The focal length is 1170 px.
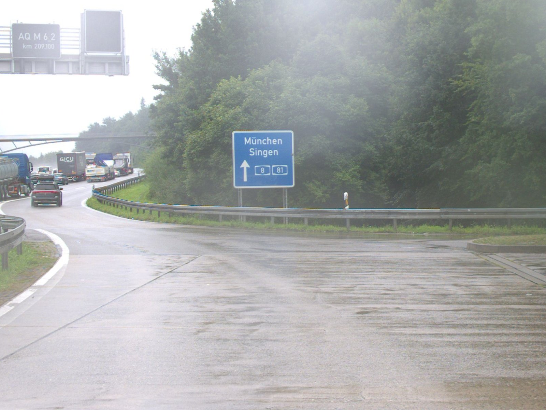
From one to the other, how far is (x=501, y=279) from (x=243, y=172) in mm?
28727

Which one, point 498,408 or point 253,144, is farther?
point 253,144

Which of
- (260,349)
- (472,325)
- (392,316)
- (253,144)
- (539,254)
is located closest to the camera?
(260,349)

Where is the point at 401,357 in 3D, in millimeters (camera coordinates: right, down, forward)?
(1110, 1312, 10093)

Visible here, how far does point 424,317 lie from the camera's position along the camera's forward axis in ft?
43.1

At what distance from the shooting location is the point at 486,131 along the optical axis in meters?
57.1

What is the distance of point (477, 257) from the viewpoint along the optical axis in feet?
78.5

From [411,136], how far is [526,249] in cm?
3973

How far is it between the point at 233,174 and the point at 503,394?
146 feet

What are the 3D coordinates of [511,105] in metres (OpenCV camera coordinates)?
(10.66, -4.43, 52.22)

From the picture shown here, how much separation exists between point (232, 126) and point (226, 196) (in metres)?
3.33

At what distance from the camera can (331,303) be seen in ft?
48.1

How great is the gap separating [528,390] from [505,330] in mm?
3395

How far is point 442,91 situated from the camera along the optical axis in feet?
196

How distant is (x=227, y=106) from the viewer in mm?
53407

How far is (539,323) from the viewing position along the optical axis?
1271 centimetres

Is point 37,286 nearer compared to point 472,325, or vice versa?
point 472,325

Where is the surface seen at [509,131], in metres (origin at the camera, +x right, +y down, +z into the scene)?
(10.55, -3.26, 52.11)

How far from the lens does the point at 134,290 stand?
1624 cm

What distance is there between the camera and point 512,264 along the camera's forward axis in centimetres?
2166

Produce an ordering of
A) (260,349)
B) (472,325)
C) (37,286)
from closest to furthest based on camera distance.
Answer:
(260,349) → (472,325) → (37,286)

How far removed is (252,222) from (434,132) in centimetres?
2220

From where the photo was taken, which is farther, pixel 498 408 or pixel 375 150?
pixel 375 150
